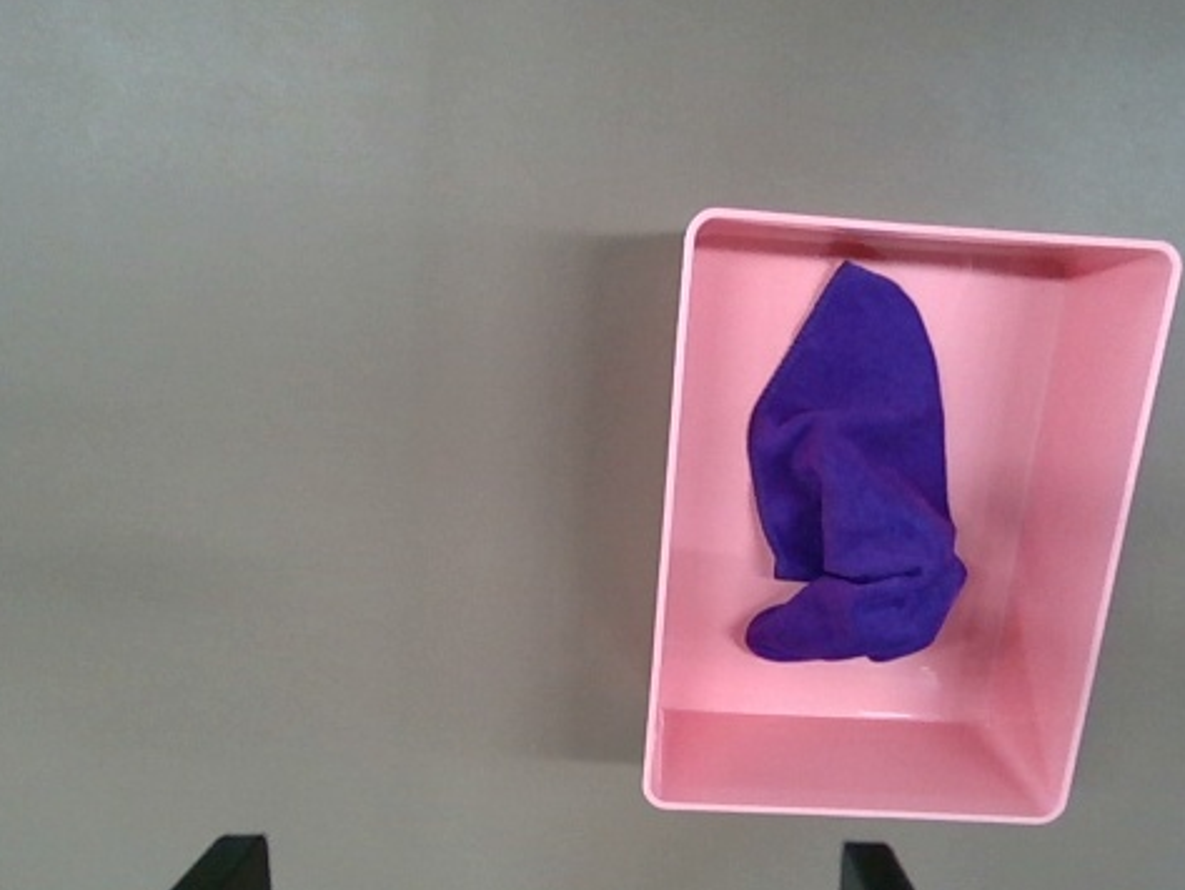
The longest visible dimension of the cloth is 22.4 cm.
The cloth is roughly 11.7 cm across.
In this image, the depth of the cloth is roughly 55.1 cm.
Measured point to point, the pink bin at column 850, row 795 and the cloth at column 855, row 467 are 18.8 cm apart.
